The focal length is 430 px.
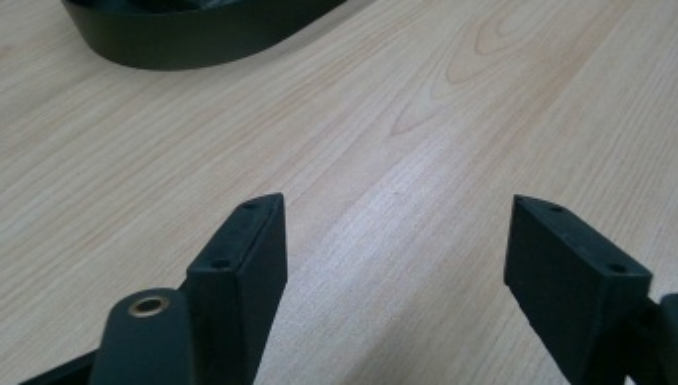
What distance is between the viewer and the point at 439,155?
0.588ft

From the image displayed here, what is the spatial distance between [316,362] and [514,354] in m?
0.060

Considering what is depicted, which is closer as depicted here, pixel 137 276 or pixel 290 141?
pixel 137 276

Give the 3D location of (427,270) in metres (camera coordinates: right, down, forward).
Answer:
(0.030, 0.027, 0.146)

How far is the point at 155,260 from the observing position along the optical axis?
0.512 ft

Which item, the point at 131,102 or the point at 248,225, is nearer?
the point at 248,225

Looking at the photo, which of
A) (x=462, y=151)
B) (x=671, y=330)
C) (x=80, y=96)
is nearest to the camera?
(x=671, y=330)

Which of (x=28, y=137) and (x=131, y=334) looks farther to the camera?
(x=28, y=137)

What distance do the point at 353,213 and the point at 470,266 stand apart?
4.7 centimetres

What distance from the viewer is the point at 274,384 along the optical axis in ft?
0.412

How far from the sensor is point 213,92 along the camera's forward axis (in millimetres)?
216

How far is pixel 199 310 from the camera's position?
7.0 cm

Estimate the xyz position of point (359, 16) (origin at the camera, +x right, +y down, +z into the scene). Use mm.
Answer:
(12, -103, 252)

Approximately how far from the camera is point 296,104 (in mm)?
206

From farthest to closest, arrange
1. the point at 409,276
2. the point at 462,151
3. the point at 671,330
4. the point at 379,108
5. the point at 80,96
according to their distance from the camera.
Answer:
the point at 80,96
the point at 379,108
the point at 462,151
the point at 409,276
the point at 671,330

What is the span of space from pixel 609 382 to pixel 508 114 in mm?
144

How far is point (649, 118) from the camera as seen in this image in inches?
7.30

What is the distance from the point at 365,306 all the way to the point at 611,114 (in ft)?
0.473

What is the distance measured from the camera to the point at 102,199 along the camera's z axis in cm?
17.6

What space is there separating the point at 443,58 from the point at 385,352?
0.508 ft

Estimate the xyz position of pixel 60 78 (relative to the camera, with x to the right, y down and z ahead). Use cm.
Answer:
(-14.7, -6.0, 23.3)

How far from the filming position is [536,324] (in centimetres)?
8.4

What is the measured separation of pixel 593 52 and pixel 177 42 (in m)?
0.212
